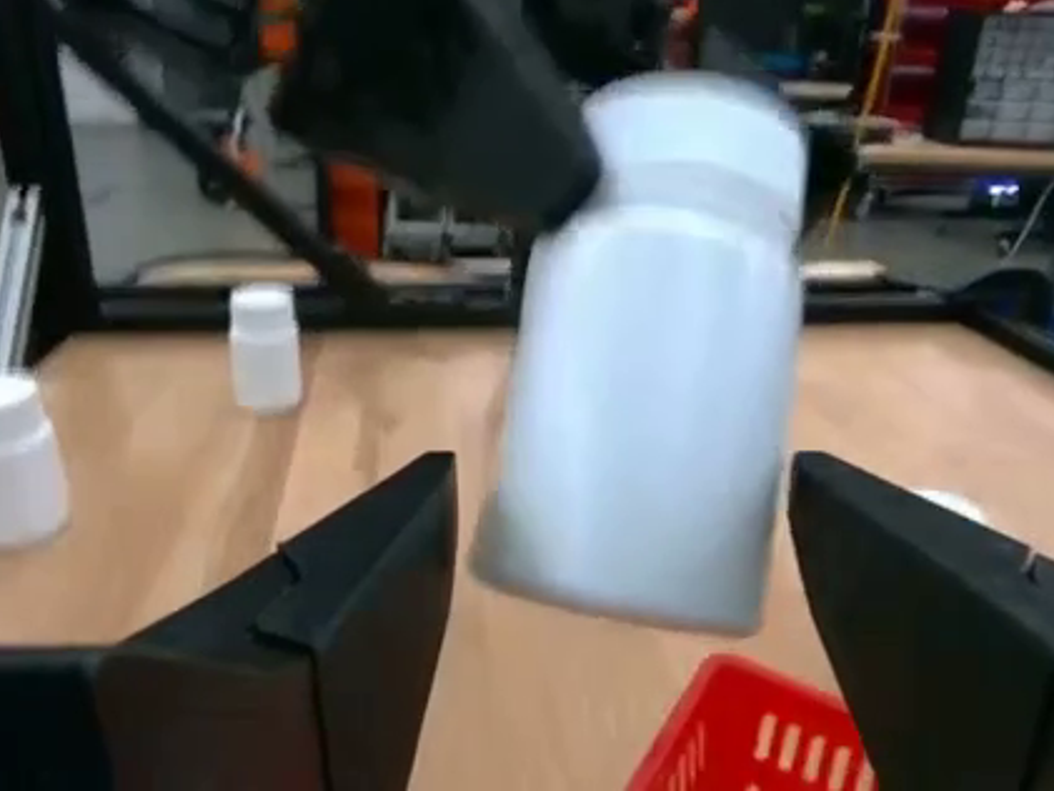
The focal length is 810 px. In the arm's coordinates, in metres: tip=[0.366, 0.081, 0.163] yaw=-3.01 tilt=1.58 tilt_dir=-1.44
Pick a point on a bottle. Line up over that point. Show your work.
Bottle: pixel (644, 366)
Going straight down, the gripper lands at: (620, 484)
Offset right in the image ≈ 0.002 m
Offset up in the image ≈ 0.002 m
Image right, in the arm's axes = (cos(yaw), sin(yaw)) = (cos(-3.01), sin(-3.01)) = (-0.991, -0.131)
Image up, in the arm's axes = (-sin(yaw), cos(yaw)) = (0.131, -0.991)
Move = offset right · image right + offset up · image up = 0.002 · (-0.991, -0.131) + 0.002 · (0.131, -0.991) = (-0.002, -0.002) m
New position = tip + move = (0.366, 0.081) + (-0.002, -0.002) = (0.364, 0.079) m
Distance to move = √((-0.002)² + (-0.002)²) = 0.003 m
Lined up before the move (within 0.02 m)? 0.003 < 0.02, so yes
